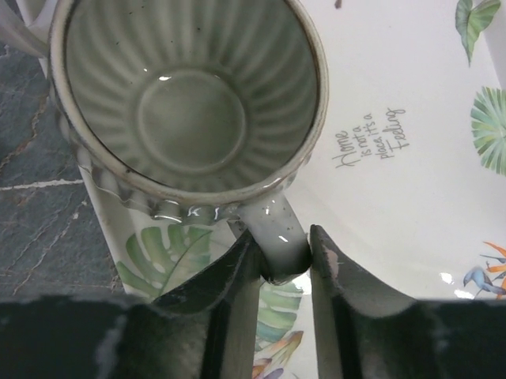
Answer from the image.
[request] tool tip to the mug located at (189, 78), distance please
1) 13.1 centimeters 2) 9.3 centimeters
[reply] 2
[request] Is the leaf-print tray located at (427, 185) beyond where the jaws end up after a 10 centimeters advance along their pointing direction?
1) Yes 2) No
[reply] 2
[request] Lateral offset, tool tip to the leaf-print tray located at (427, 185)?
1) right 9.6 centimeters 2) left 9.6 centimeters
[reply] 1
